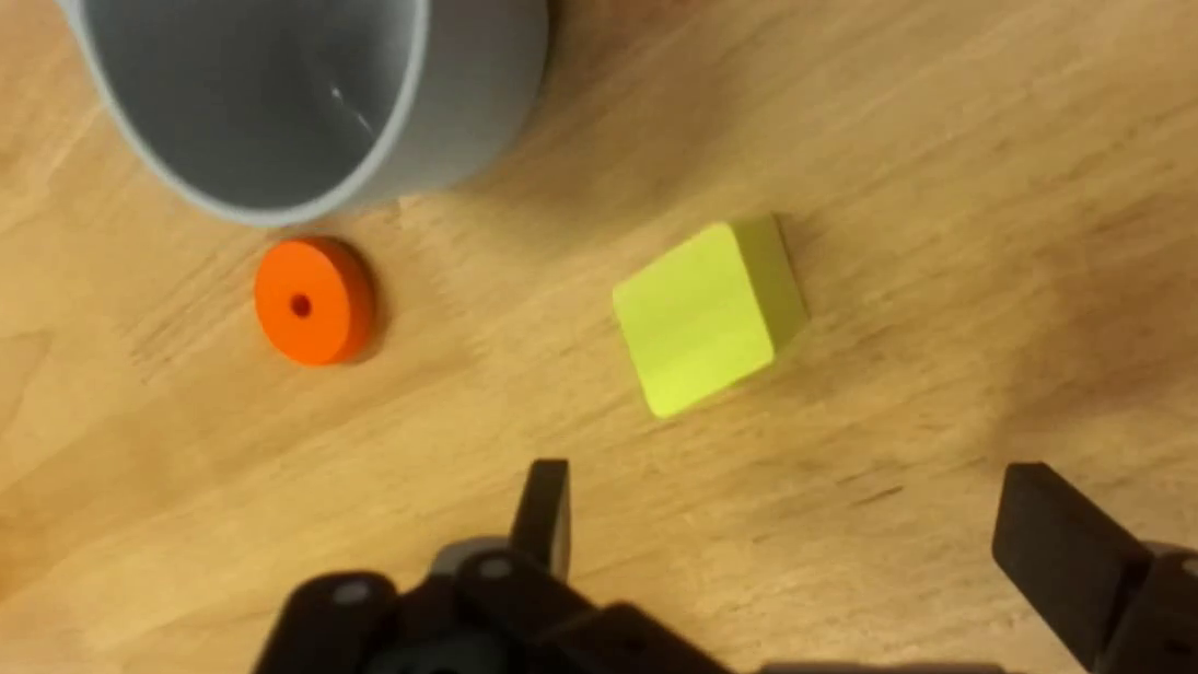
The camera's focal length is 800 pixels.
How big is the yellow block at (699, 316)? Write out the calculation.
Actual size: about 3.8 cm
Opposite edges: (631, 352), (789, 270)
Apparent size = sqrt((789 - 631)^2 + (352 - 270)^2) = 178 px
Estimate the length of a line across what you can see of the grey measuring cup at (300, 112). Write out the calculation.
Actual size: about 8.5 cm
Opposite edges: (112, 112), (527, 112)
Apparent size = 527 - 112 = 415 px
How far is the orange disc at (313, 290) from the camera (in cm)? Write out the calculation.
Actual size: about 3.5 cm
Opposite edges: (313, 239), (313, 364)
Apparent size = 364 - 239 = 125 px
Depth = focal length * actual size / apparent size = 800 * 3.5 / 125 = 22.4 cm
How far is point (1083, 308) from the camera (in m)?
0.16
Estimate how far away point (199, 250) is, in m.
0.25
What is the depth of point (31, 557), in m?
0.33
